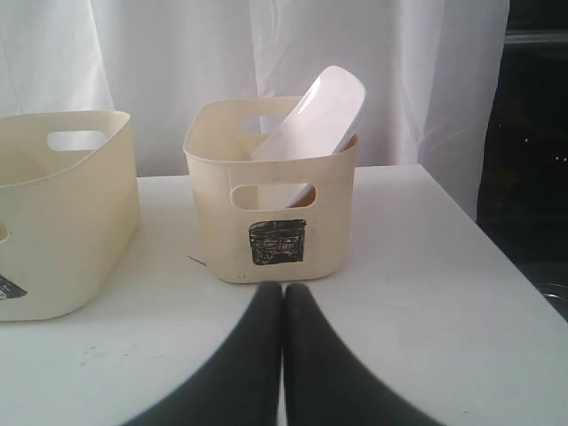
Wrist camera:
[INFO] closer to viewer pixel (326, 272) vs pixel (342, 138): pixel (342, 138)
[INFO] pixel (458, 369) distance from lens: 13.5 in
[INFO] distance camera to pixel (454, 51): 28.8 in
[INFO] true distance pixel (326, 272) to pixel (448, 268): 5.0 in
[INFO] range to pixel (546, 308): 15.6 in
[INFO] pixel (448, 268) camera depth: 18.0 in
